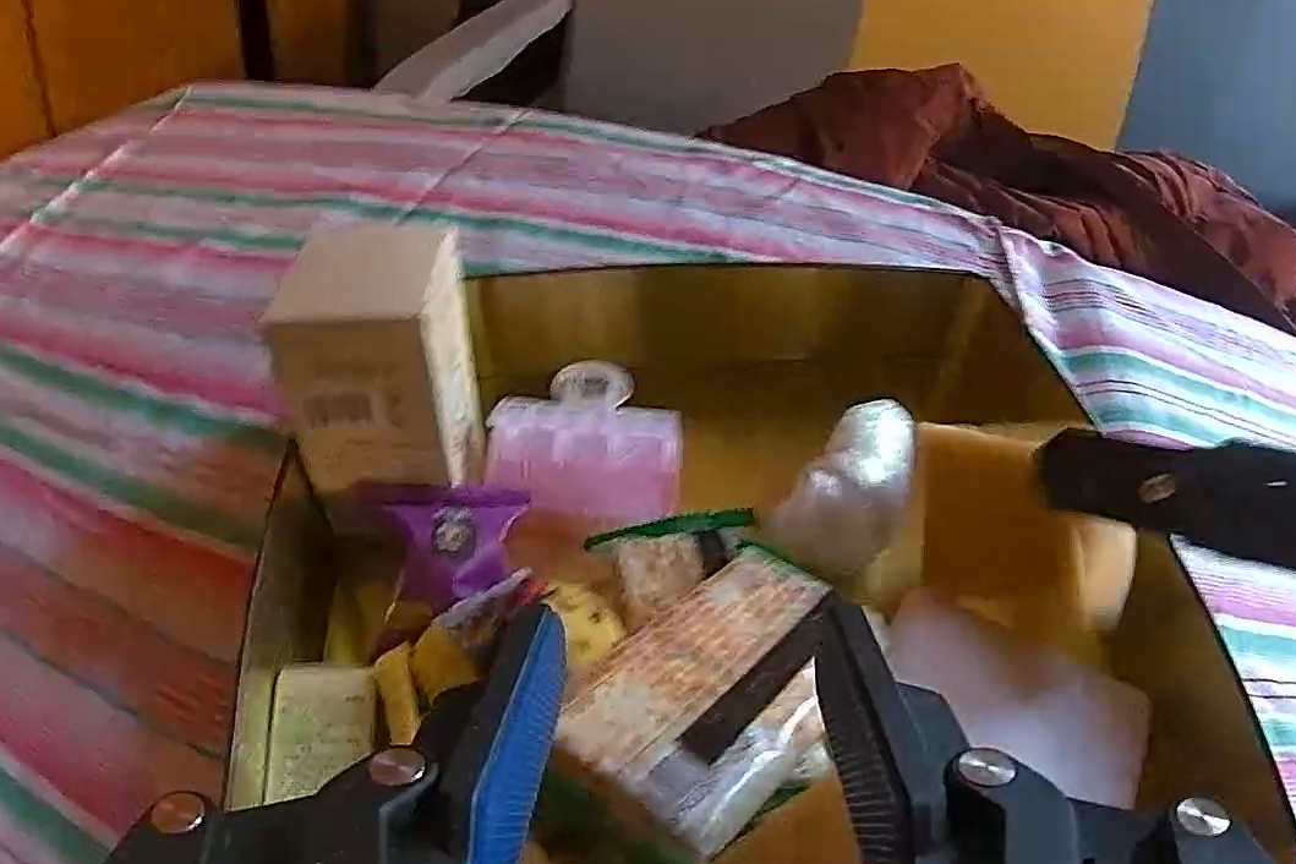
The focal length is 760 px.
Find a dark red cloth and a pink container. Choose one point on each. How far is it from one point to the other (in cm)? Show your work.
Dark red cloth: at (1164, 217), depth ~ 52.1 cm
Pink container: at (606, 465), depth ~ 24.4 cm
Gap across the image ~ 46.2 cm
Depth gap = 52.1 - 24.4 = 27.7 cm
Total distance = sqrt(gap across the image**2 + depth gap**2) = sqrt(46.2**2 + 27.7**2) = 53.9 cm
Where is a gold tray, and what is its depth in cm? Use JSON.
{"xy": [763, 355], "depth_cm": 32.8}
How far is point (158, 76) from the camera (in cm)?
72.9
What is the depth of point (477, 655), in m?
0.173
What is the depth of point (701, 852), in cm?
13.1
